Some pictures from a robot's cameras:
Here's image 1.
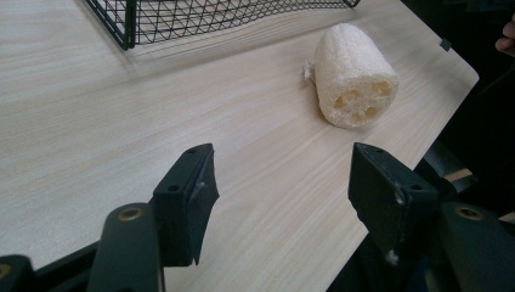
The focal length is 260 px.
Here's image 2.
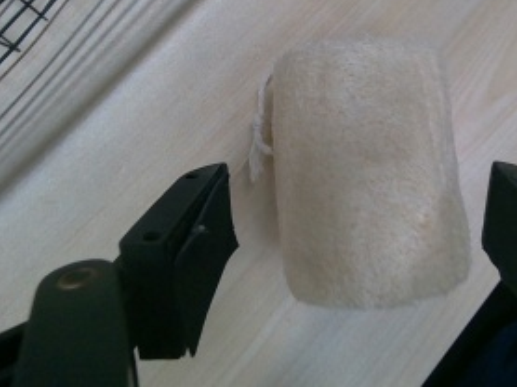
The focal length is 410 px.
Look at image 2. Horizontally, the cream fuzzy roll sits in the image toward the right.
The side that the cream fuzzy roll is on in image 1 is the right.
